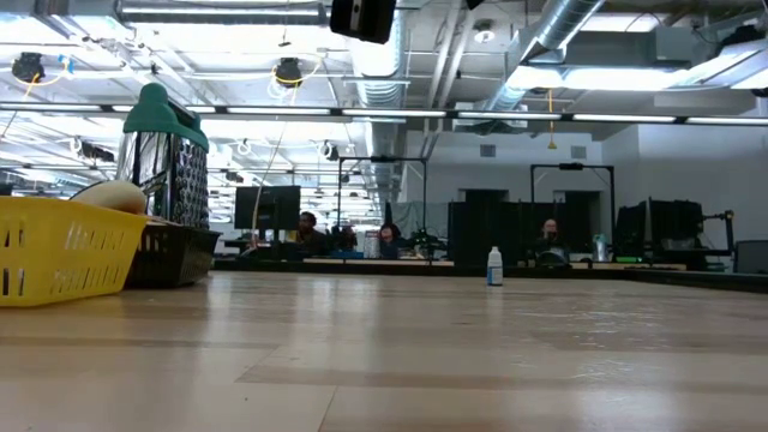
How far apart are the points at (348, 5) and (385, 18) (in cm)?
5.5
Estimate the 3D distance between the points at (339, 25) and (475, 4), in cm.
13.4
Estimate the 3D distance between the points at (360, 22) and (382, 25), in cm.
2.7
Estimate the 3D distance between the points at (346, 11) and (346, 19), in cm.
0.6
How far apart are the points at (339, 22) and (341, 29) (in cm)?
2.1
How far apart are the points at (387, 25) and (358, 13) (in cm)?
2.9
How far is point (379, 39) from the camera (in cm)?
28.7
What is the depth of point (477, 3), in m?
0.36
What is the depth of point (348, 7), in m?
0.32
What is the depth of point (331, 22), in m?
0.32
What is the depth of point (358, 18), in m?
0.30
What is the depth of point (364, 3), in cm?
29.6
